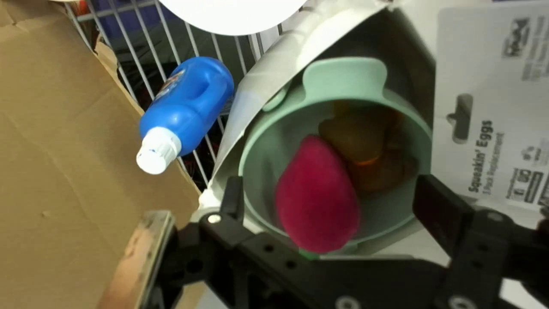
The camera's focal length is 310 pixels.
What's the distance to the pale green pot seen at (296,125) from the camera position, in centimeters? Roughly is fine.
~21cm
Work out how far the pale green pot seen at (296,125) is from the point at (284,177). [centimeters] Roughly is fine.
~4cm
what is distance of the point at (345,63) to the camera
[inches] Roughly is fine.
~6in
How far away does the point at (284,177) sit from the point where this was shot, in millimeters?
~209mm
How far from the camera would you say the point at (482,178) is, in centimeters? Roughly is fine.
~15cm
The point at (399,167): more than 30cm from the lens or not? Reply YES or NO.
NO
